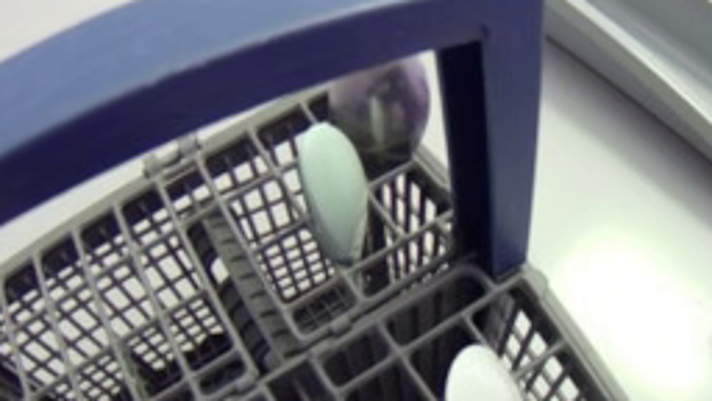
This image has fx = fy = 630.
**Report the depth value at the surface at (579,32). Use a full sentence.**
Seen from the camera, the surface at (579,32) lies at a depth of 33.0 cm.

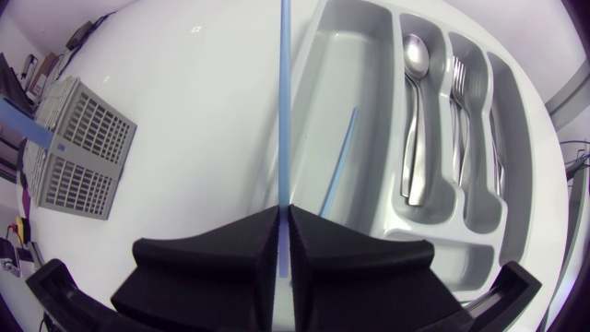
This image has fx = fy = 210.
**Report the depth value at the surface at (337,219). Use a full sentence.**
Seen from the camera, the surface at (337,219) lies at a depth of 16.9 cm.

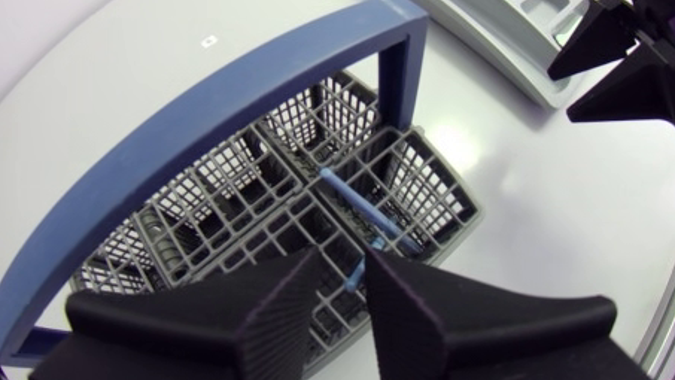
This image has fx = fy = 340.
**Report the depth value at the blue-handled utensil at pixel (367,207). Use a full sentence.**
Seen from the camera, the blue-handled utensil at pixel (367,207) lies at a depth of 16.1 cm.

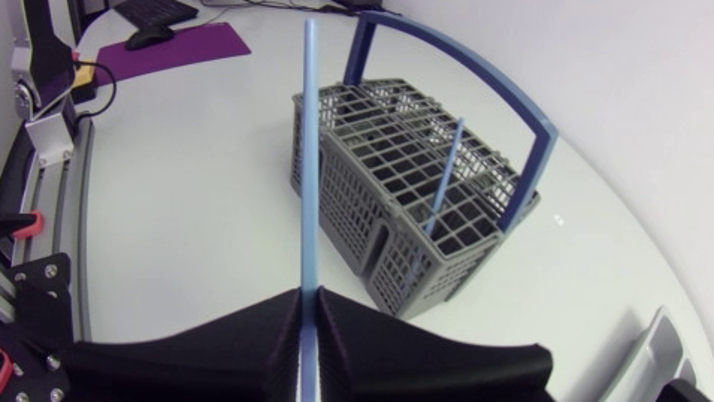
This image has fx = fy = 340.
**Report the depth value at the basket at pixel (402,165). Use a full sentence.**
Seen from the camera, the basket at pixel (402,165) lies at a depth of 28.0 cm.

